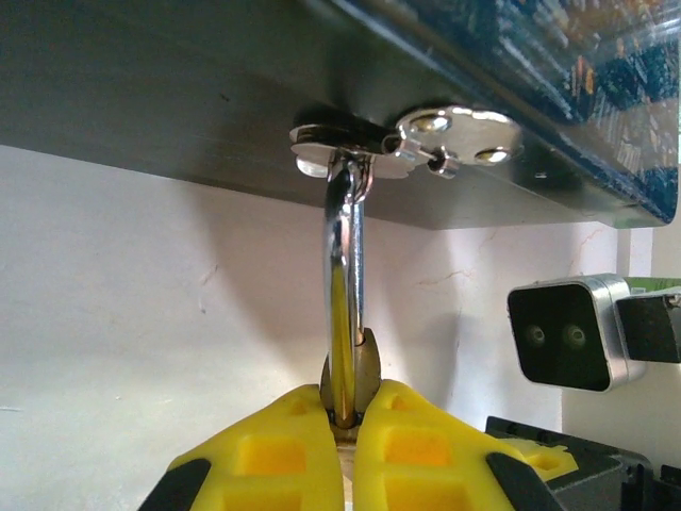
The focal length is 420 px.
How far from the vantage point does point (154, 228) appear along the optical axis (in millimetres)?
104

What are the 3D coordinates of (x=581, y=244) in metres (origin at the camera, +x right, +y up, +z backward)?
(0.193, 0.007, -0.334)

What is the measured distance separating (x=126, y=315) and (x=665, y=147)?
0.490 feet

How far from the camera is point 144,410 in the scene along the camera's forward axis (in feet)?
0.335

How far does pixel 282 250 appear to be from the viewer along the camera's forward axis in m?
0.132

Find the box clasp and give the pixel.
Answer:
(404, 144)

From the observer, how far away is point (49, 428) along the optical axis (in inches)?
3.49

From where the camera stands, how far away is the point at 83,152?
8.6cm

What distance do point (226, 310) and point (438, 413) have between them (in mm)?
66

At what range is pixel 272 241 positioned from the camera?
12.9 centimetres

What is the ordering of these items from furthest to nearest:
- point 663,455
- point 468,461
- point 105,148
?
point 663,455 → point 105,148 → point 468,461

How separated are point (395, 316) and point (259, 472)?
0.111 meters

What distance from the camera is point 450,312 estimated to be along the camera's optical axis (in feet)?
0.651

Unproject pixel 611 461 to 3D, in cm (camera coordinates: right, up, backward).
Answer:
(8.2, -6.4, -12.6)

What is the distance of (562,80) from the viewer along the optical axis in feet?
0.197

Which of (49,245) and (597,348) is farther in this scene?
(597,348)

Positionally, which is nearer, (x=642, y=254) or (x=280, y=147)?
(x=280, y=147)
